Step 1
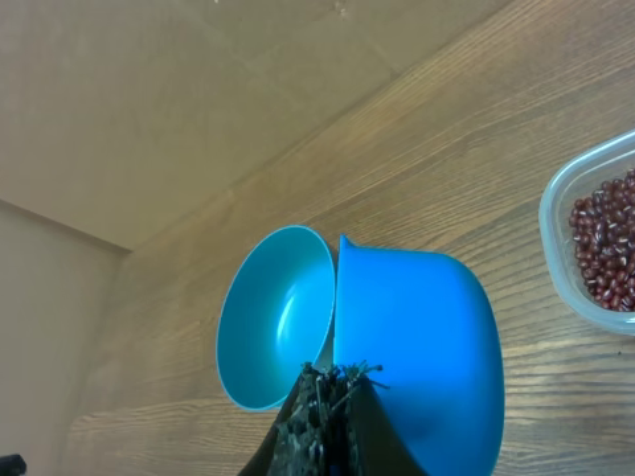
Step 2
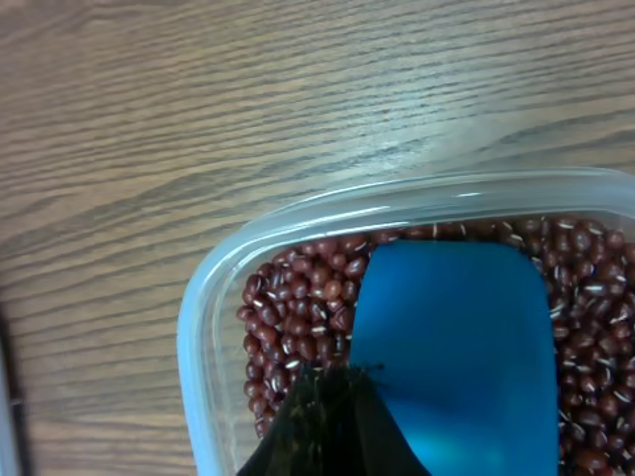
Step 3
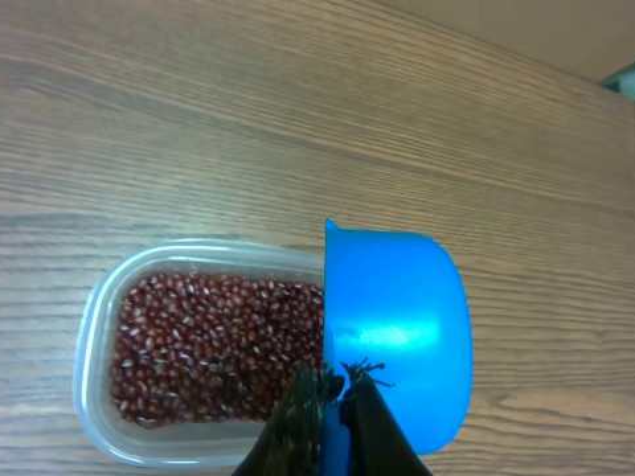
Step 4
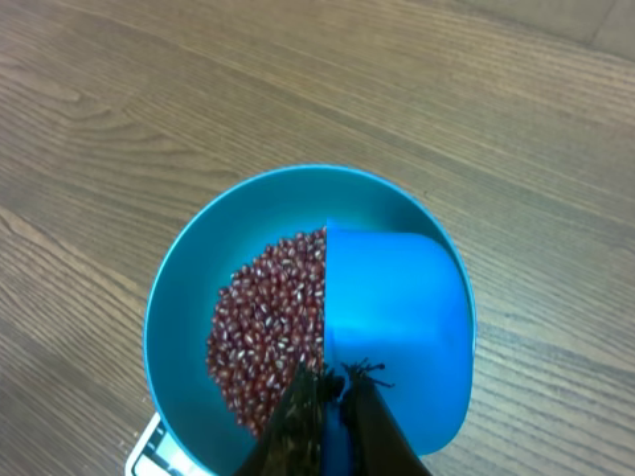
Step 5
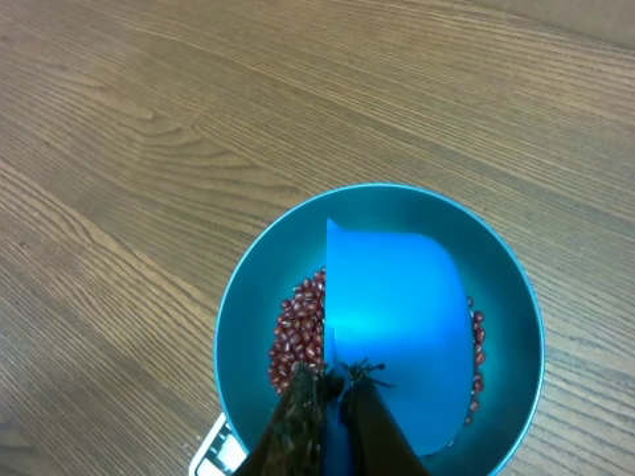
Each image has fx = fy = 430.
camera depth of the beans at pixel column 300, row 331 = 271 mm
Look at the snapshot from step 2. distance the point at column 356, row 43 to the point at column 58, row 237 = 179 mm
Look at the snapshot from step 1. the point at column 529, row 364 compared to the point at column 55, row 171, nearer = the point at column 529, row 364
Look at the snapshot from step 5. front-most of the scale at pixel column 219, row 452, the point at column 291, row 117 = the scale at pixel column 219, row 452
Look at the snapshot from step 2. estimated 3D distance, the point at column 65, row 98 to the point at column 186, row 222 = 90 mm
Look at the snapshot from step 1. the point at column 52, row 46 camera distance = 563 mm
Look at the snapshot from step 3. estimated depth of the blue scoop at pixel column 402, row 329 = 112 mm
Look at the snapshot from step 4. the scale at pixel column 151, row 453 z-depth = 285 mm
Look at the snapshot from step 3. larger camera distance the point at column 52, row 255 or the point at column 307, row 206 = the point at column 307, row 206
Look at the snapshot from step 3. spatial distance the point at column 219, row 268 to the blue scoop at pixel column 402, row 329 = 169 mm
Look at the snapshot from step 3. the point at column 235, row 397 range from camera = 261 mm
